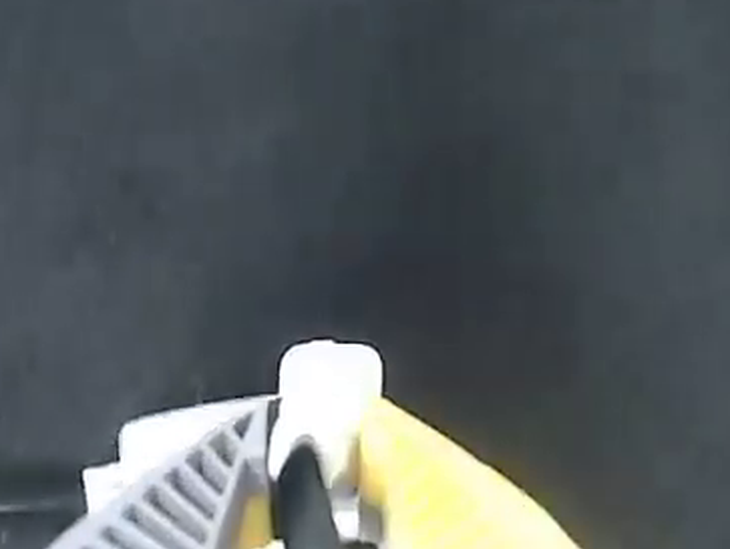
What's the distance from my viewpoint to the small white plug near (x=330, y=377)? 13.3 cm
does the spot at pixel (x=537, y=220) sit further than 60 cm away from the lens no
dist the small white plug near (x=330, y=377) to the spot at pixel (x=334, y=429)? 0.8 cm
